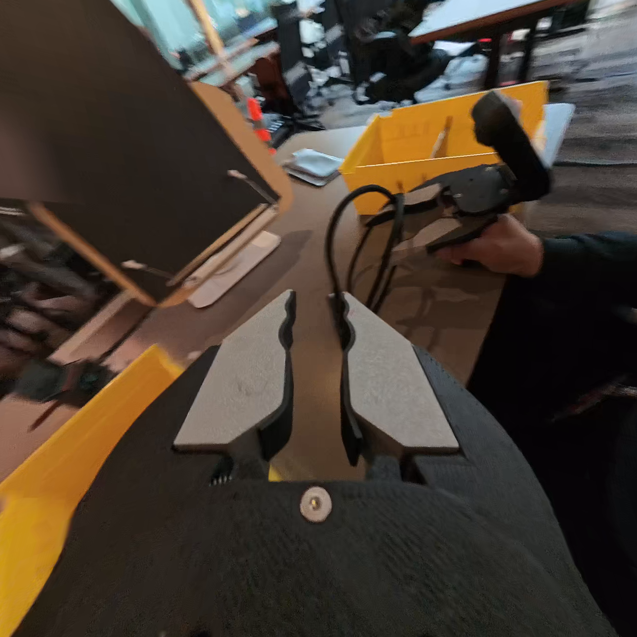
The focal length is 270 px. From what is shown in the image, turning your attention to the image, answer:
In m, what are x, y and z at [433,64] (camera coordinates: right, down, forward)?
(0.735, -1.618, 1.705)

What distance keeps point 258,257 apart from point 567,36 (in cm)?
392.9

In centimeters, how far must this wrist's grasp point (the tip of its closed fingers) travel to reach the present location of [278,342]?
6.3

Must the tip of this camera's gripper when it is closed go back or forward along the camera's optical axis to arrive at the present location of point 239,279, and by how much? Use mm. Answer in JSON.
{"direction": "forward", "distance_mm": 384}

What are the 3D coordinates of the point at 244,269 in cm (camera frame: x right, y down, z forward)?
(-15.4, -10.2, 55.2)

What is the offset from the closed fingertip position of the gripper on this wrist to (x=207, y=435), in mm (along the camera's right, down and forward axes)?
(-27, 43, -87)

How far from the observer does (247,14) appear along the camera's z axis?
4572 mm

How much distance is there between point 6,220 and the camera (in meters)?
1.25

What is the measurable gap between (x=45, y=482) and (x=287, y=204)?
51.7cm

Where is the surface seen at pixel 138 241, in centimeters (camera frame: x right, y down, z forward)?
(-26.9, -11.4, 39.8)

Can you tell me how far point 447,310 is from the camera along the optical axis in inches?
14.00

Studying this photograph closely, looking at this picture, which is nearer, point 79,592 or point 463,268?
point 79,592

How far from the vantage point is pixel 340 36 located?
3.14 metres

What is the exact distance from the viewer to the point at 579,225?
124.9cm

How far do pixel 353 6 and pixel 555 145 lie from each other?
2.06 meters

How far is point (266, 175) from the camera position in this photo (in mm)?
486

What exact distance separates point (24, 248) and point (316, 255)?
1.68m

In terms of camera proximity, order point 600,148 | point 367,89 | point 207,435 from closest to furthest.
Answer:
point 207,435 < point 600,148 < point 367,89

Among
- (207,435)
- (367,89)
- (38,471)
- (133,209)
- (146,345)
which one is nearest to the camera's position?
(207,435)

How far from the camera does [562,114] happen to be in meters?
0.53

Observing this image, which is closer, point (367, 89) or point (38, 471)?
point (38, 471)

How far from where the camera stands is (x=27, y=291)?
180.4 centimetres

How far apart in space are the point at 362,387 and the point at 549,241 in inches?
14.58

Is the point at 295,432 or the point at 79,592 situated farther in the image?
the point at 295,432

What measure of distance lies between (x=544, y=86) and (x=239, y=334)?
63.2cm

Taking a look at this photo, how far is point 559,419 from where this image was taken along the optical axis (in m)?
0.35

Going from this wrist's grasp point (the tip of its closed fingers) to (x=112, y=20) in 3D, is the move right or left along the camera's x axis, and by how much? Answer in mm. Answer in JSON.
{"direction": "left", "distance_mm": 301}
